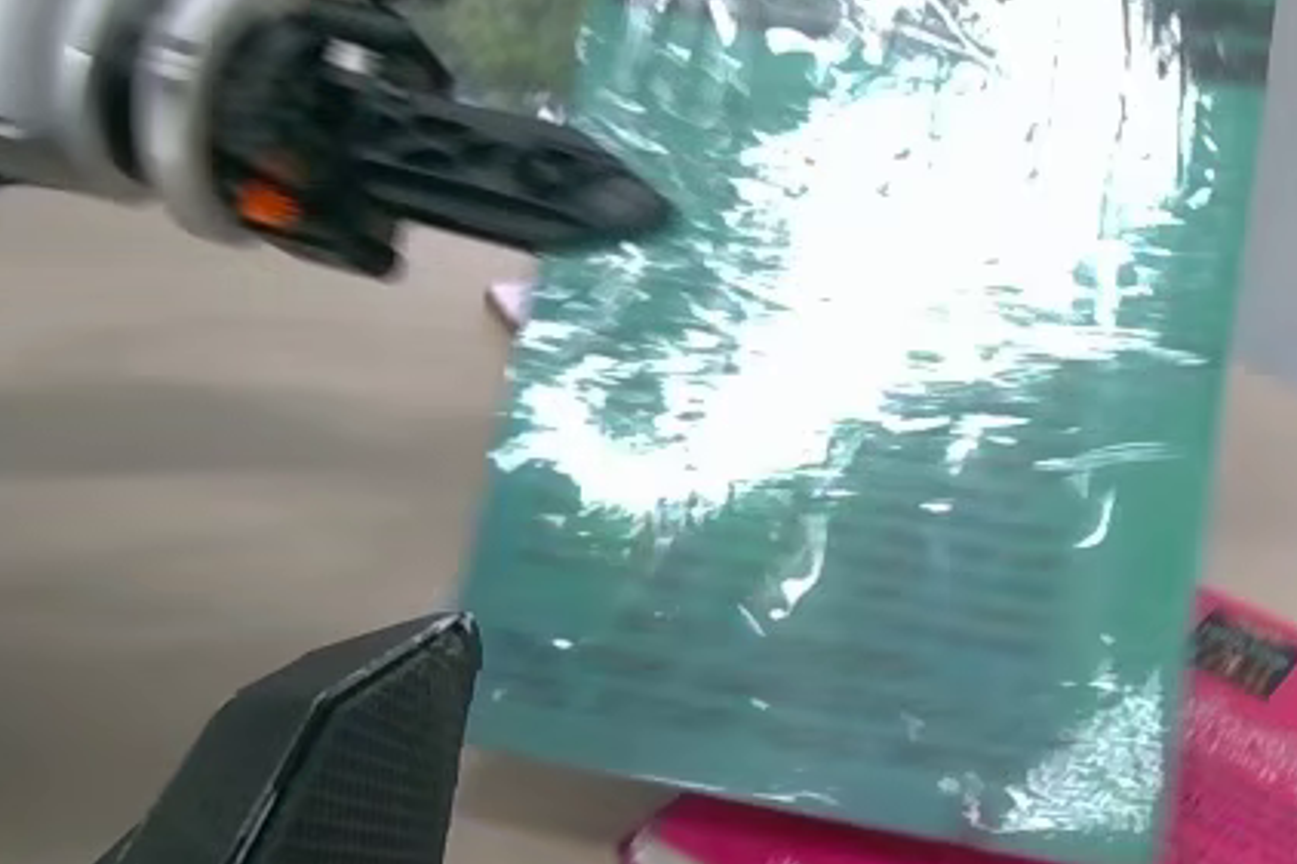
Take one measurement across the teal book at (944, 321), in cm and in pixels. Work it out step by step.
True size ≈ 14.5 cm
Opposite edges: (593, 255), (1221, 374)
Size in the image = sqrt((1221 - 593)^2 + (374 - 255)^2) = 639 px
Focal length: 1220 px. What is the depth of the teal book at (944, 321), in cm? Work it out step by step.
Distance from the camera = focal length * true size / size in the image = 1220 * 14.5 / 639 = 27.7 cm
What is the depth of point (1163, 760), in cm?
25.3
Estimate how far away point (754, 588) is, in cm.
26.3
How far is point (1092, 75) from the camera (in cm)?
28.3
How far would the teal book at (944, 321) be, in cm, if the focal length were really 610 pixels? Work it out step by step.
Distance from the camera = focal length * true size / size in the image = 610 * 14.5 / 639 = 13.8 cm
